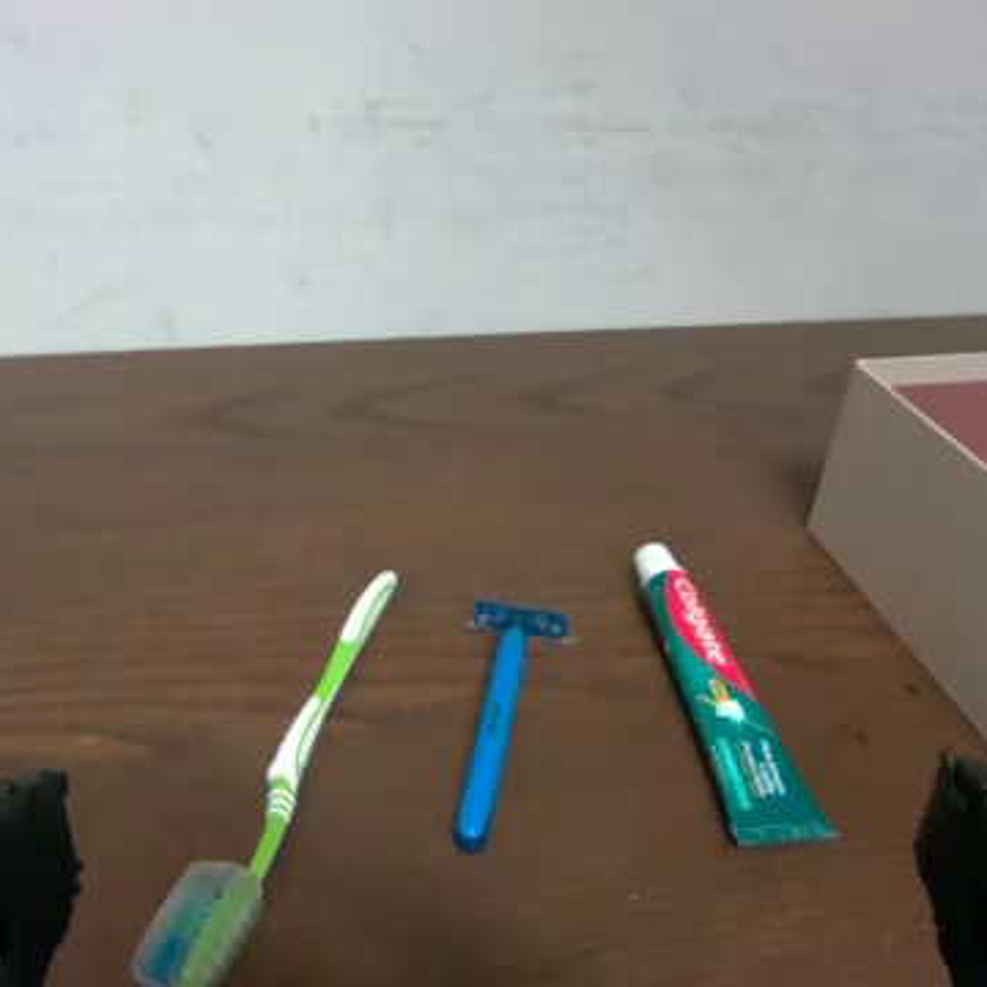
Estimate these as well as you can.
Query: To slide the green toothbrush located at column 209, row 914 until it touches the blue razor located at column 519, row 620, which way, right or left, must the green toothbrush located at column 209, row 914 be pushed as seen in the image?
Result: Right
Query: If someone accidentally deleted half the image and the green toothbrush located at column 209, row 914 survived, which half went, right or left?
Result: Right
